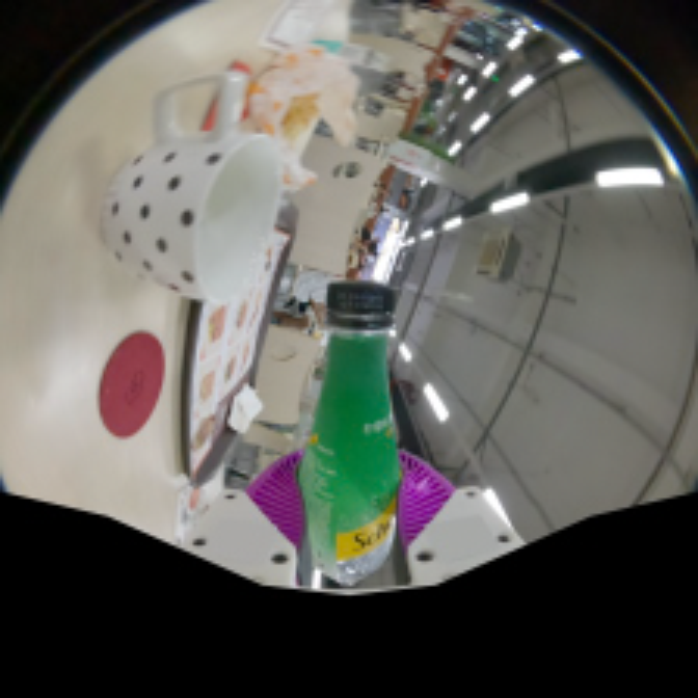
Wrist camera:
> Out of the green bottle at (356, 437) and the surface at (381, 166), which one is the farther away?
The surface at (381, 166)
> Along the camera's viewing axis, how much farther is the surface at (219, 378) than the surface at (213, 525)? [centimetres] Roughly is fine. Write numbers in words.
Twenty-nine centimetres
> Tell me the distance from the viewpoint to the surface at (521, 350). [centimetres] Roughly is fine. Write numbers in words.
Three hundred thirty-three centimetres
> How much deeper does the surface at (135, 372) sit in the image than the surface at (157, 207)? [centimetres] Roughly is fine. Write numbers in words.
Eight centimetres
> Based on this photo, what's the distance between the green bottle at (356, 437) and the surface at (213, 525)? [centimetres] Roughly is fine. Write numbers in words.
Six centimetres
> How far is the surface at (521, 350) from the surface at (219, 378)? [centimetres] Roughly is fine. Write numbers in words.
Three hundred ninety-seven centimetres
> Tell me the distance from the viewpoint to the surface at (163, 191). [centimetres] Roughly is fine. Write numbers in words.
Seven centimetres
